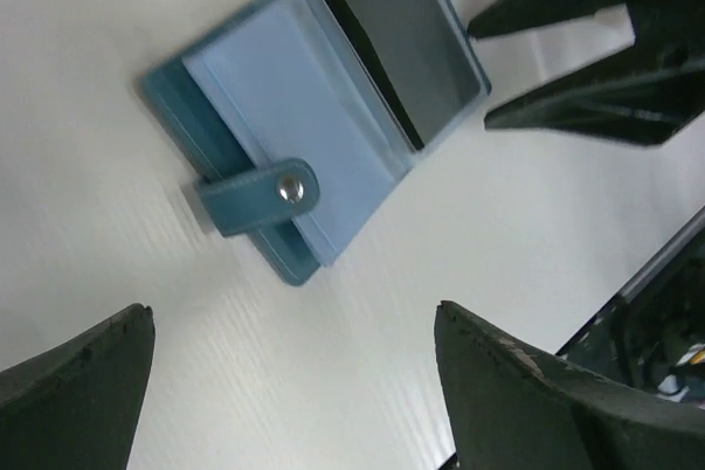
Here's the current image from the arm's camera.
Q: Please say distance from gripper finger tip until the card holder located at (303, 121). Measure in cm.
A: ~9.6 cm
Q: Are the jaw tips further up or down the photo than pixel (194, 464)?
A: up
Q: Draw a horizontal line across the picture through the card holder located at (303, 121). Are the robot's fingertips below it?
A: yes
